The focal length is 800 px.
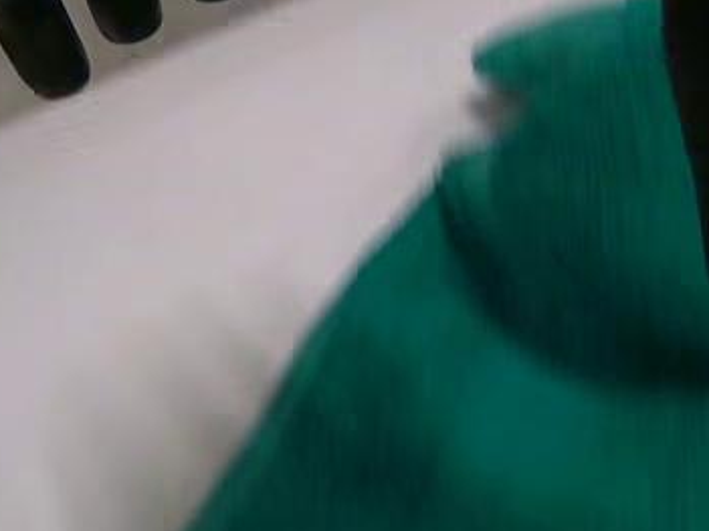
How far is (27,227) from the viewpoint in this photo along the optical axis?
17.52 inches

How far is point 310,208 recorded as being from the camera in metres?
0.364

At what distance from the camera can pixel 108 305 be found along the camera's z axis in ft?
1.127

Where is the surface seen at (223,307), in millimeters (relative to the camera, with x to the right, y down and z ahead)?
(-52, 17, 315)

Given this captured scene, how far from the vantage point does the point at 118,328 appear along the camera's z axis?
0.325m

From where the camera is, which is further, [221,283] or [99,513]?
[221,283]

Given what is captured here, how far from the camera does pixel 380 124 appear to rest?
16.49 inches

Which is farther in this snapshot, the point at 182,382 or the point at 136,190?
the point at 136,190

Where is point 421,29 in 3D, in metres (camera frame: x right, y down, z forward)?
(0.045, -0.160, 0.535)

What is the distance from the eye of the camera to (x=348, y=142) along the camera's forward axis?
16.30 inches

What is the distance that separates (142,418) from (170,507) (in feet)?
0.143

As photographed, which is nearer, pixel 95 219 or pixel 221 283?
pixel 221 283

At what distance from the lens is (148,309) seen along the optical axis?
33.1cm

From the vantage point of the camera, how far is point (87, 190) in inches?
18.41

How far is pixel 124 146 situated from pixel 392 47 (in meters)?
0.187

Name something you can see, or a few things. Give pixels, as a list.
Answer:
- green cloth (562, 435)

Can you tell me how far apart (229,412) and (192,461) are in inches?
0.79

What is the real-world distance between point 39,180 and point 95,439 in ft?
0.942
